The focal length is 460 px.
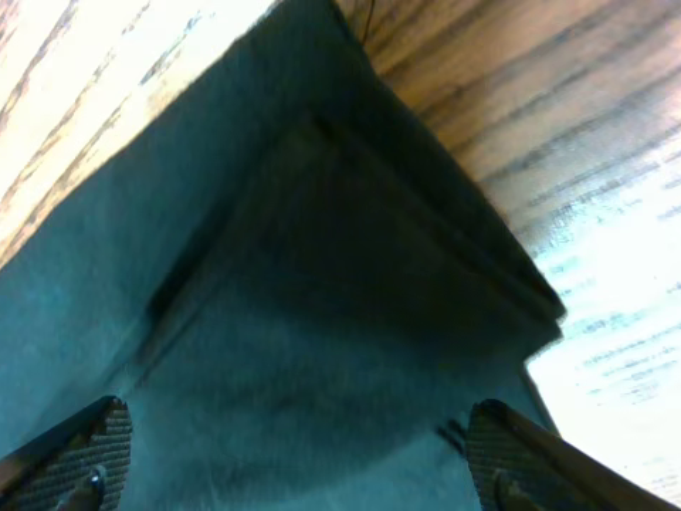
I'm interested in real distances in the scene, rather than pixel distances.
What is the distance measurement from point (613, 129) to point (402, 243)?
1.70 inches

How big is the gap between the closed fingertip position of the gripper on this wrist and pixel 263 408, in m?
0.038

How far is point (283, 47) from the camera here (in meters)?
0.083

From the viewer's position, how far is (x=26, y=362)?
0.444 feet

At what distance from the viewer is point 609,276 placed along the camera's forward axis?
0.335 feet

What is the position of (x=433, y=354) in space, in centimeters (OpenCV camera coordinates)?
(2.2, 2.4, 11.3)

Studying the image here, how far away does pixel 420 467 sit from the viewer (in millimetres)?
133

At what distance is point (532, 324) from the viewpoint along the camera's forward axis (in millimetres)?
109

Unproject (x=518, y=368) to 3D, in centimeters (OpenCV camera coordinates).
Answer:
(4.3, 2.7, 11.5)

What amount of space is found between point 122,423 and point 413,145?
0.079m

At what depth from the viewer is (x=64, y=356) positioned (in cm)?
13.2

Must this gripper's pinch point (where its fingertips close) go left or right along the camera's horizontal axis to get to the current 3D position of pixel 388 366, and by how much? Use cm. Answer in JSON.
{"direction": "right", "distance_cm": 2.1}

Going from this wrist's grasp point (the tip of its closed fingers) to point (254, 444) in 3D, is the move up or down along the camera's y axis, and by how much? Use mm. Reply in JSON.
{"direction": "down", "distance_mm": 22}

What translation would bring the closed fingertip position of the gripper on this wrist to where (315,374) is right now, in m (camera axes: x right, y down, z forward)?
(0.002, -0.003, 0.026)

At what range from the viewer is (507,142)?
3.53 inches

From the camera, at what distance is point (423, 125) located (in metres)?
0.089

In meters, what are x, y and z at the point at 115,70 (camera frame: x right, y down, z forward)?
(-0.045, -0.037, 0.089)

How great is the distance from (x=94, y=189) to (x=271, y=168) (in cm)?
4.4

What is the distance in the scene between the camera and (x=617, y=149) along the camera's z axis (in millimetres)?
88

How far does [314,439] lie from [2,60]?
12.1 centimetres

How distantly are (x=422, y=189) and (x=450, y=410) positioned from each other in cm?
6.2

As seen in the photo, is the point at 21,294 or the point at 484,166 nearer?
the point at 484,166

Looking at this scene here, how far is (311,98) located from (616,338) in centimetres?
8.7

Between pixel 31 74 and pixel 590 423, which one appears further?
pixel 590 423

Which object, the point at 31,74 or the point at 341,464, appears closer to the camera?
the point at 31,74
